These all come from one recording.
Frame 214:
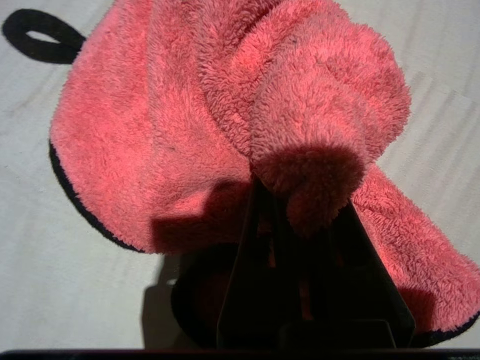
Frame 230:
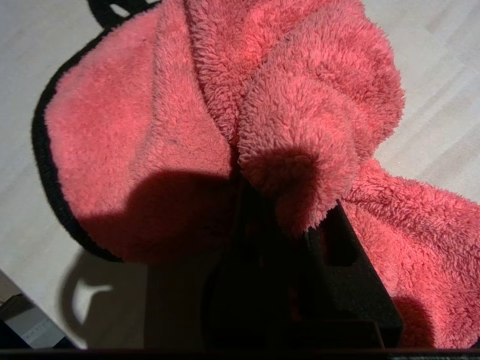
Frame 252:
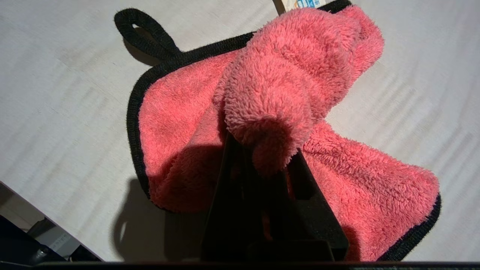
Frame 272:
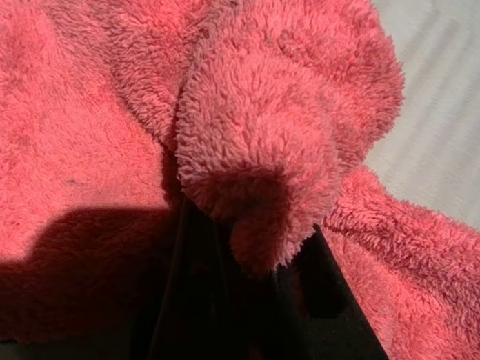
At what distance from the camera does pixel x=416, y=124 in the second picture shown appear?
0.136 m
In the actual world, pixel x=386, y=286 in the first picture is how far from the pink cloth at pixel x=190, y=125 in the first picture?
0.091 m
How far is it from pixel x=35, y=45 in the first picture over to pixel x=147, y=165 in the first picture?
0.082 m
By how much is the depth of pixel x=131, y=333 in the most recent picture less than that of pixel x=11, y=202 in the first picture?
0.024 m
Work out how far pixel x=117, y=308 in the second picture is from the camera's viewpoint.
0.148 m
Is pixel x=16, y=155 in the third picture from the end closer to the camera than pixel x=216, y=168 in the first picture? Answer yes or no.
No
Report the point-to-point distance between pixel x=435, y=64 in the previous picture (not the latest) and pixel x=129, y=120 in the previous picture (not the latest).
0.205 m
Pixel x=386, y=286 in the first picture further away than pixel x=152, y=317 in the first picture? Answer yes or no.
No
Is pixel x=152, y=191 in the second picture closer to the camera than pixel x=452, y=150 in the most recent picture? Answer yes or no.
Yes
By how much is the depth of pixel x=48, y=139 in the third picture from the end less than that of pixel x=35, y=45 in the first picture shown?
0.023 m
